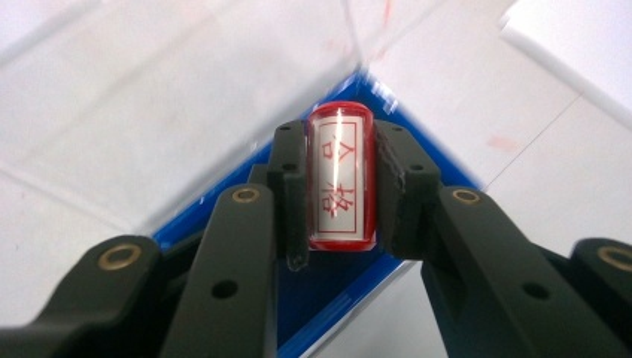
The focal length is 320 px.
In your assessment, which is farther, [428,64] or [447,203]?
[428,64]

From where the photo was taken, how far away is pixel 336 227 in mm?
101

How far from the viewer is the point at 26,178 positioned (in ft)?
0.575

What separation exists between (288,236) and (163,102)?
0.450ft

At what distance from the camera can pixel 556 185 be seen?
161 millimetres

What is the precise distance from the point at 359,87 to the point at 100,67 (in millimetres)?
154

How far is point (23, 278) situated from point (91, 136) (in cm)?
7.9

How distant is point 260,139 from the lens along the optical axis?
0.175m

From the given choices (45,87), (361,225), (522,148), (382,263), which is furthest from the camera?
(45,87)

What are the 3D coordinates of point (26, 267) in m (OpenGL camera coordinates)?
(-0.148, -0.045, -0.164)

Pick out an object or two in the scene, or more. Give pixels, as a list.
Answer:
- small red-and-clear plastic cylinder stamp [340, 182]

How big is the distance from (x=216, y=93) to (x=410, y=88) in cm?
10.8

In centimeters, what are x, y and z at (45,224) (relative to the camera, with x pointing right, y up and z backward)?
(-14.2, -2.4, -16.9)

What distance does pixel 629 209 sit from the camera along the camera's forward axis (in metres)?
0.157

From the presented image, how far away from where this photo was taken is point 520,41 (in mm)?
181

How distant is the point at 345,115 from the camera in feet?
0.344

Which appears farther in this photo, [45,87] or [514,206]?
[45,87]

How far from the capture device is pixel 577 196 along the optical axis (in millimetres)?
159
